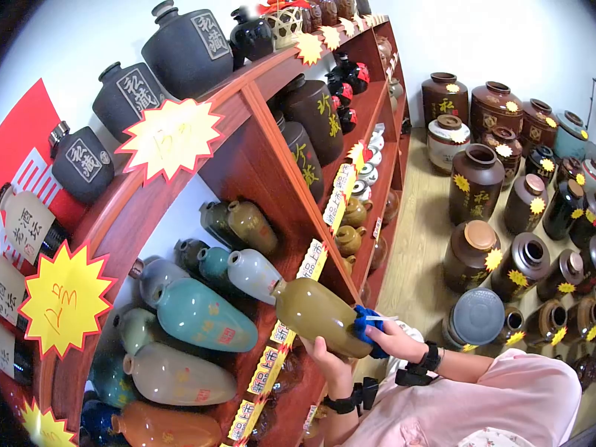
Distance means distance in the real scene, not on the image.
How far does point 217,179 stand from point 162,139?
1.220 ft

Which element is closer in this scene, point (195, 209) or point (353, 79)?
point (195, 209)

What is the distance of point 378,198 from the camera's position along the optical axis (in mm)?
1315

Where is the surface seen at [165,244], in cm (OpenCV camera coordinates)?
(-35.9, 5.5, 54.5)

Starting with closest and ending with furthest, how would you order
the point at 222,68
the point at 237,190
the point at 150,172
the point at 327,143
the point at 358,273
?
the point at 150,172 → the point at 222,68 → the point at 237,190 → the point at 327,143 → the point at 358,273

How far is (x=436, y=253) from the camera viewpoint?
1.478 m

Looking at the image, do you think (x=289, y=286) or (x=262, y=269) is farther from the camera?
(x=262, y=269)

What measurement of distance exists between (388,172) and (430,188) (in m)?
0.789

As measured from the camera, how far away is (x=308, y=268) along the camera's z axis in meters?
0.565

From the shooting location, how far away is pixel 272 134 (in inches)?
15.59

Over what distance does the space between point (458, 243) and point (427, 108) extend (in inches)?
68.03

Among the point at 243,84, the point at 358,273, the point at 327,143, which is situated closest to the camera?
the point at 243,84

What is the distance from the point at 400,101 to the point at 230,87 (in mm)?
2317

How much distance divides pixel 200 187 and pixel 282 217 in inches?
10.12

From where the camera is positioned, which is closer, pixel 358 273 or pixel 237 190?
pixel 237 190

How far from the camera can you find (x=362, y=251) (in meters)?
1.114

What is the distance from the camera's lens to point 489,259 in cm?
90.2

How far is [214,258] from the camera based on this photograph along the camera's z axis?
0.487 m

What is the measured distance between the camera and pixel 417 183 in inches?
78.73

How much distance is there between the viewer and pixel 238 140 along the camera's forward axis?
0.423 m

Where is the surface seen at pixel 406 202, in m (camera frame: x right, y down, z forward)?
(0.968, -0.194, 1.884)

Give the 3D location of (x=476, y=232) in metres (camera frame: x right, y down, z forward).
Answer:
(0.944, 0.043, 0.945)

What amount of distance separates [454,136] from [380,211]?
1156 mm
